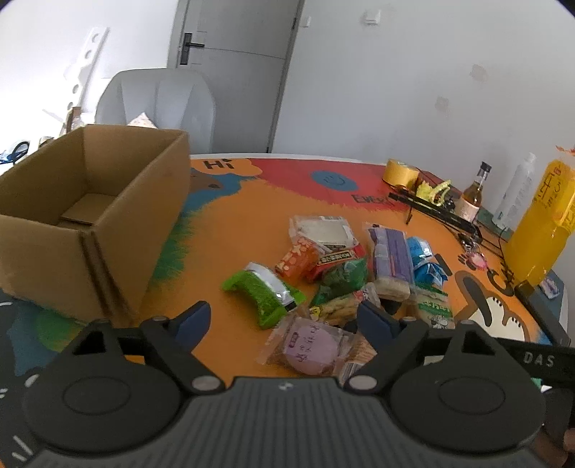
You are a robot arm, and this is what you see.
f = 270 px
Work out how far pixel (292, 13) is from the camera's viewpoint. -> roughly 1.416 metres
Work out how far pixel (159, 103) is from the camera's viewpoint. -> roughly 0.850 metres
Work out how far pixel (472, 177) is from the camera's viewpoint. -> roughly 0.716 metres
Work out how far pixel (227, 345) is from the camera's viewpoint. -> roughly 0.188 metres
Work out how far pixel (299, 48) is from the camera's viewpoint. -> roughly 1.525 metres
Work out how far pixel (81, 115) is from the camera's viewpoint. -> roughly 1.139 metres
